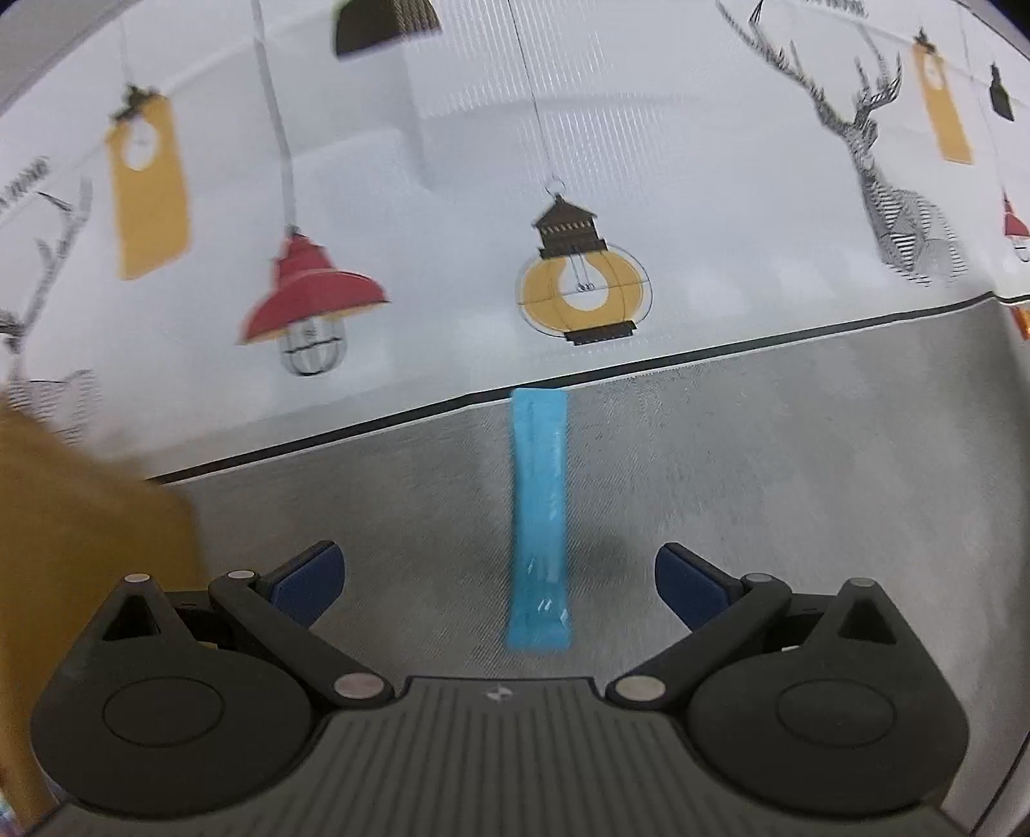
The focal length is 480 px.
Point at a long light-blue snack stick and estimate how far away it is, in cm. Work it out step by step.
Pixel: (539, 516)
Edges: (512, 520), (567, 520)
Size in the image = 567 - 512 = 55 px
Real size ~ 2.2 cm
Depth = focal length * real size / size in the image = 480 * 2.2 / 55 = 19.2 cm
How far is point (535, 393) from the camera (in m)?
0.206
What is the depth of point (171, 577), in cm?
16.8
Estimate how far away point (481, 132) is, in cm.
20.4
